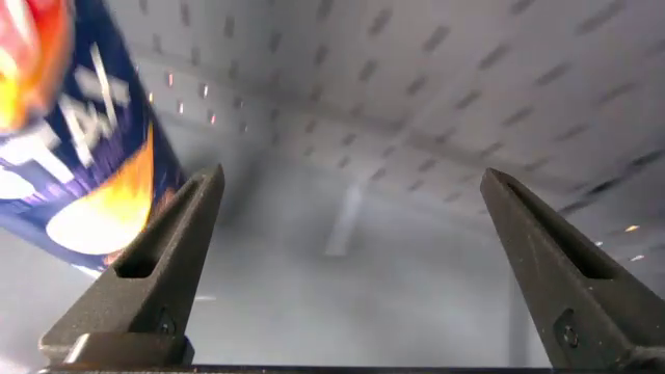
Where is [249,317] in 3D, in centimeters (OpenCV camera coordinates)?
(-5.1, 8.3, 21.2)

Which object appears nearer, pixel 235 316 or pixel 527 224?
pixel 527 224

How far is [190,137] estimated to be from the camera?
27.7 centimetres

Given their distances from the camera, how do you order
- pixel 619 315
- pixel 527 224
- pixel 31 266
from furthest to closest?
1. pixel 31 266
2. pixel 527 224
3. pixel 619 315

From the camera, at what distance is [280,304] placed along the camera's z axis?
218mm

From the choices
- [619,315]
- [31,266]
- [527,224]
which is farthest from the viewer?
[31,266]

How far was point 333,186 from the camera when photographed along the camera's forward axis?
0.267 metres

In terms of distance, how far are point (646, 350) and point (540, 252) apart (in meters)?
0.029

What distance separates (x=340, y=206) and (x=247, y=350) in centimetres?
11.6

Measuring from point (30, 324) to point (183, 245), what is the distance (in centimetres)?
18.1

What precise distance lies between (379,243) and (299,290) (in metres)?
0.066

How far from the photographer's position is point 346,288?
0.227 m

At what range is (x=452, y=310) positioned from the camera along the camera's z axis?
0.225 m

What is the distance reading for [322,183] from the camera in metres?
0.267

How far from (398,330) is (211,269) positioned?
128 mm

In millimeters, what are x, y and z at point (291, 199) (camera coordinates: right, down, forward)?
(-30, 11, 259)

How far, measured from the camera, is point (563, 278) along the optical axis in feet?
0.258

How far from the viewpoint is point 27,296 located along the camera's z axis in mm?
200

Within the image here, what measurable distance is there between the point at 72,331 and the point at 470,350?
215 millimetres

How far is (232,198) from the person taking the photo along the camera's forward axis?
0.839ft

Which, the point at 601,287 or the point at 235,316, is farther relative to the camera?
the point at 235,316

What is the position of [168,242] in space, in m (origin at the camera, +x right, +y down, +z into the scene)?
(-0.043, 0.015, 0.089)
